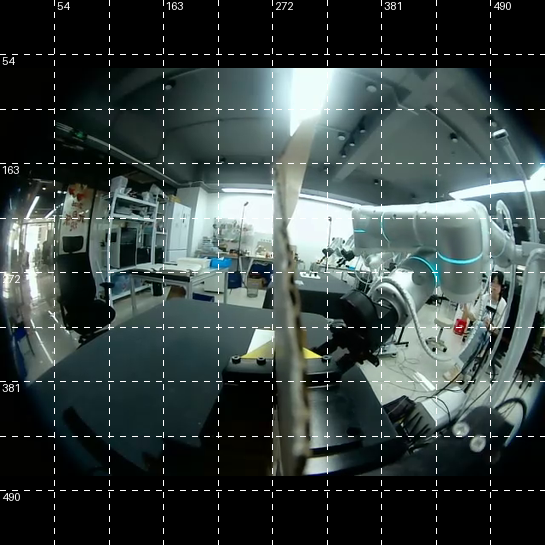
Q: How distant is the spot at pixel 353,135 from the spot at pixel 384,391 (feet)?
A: 12.4
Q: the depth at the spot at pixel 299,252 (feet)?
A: 15.5
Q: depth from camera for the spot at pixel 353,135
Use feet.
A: 7.5
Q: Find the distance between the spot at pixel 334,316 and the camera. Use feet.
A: 4.0
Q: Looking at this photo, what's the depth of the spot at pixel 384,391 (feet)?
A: 3.5
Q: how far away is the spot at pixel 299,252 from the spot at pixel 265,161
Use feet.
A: 8.7
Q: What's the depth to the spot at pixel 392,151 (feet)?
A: 8.0
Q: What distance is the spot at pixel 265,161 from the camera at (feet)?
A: 13.0
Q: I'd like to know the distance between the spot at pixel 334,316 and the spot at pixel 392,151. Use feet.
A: 12.0
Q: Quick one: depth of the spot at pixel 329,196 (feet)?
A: 14.0
